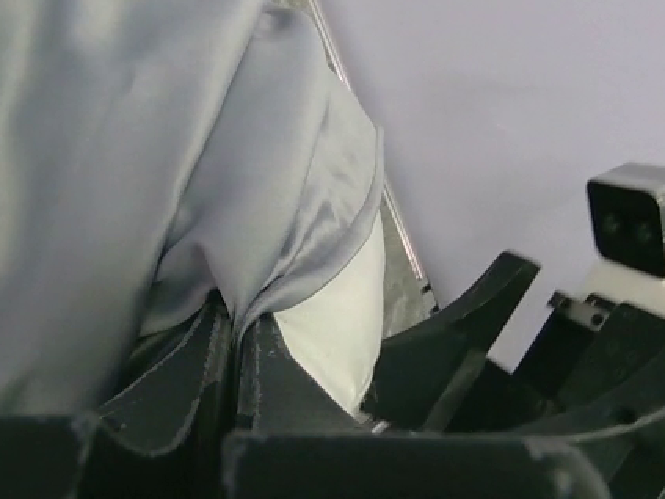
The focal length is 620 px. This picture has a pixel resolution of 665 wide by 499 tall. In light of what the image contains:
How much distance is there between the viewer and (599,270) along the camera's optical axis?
30.0cm

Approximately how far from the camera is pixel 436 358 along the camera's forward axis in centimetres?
28.1

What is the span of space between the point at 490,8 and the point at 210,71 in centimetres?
57.3

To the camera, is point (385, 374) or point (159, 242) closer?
point (159, 242)

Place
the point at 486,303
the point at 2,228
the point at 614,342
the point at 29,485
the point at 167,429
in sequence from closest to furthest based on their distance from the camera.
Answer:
the point at 29,485, the point at 167,429, the point at 2,228, the point at 614,342, the point at 486,303

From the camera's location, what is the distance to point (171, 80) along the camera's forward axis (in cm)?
16.8

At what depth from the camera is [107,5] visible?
0.18 metres

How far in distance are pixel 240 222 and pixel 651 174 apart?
20.5 cm

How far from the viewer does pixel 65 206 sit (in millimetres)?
159

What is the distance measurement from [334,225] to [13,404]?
0.313 feet

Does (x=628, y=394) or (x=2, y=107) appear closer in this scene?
(x=2, y=107)

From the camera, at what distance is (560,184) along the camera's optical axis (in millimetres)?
689

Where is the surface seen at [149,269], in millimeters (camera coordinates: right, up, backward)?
(-48, -5, -157)

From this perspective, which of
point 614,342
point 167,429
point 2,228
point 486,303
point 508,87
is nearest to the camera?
point 167,429

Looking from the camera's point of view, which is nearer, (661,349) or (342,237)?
(342,237)

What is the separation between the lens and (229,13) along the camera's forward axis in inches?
6.95

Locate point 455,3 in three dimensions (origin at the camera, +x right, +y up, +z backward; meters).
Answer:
(0.134, 0.270, -0.685)

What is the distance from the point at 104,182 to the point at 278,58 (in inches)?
2.45

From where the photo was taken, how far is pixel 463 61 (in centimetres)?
70.4

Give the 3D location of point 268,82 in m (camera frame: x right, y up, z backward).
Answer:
(-0.018, 0.048, -0.176)

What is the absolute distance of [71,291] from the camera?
0.508 ft

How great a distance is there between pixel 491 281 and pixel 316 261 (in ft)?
0.53

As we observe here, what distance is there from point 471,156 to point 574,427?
55.8 cm
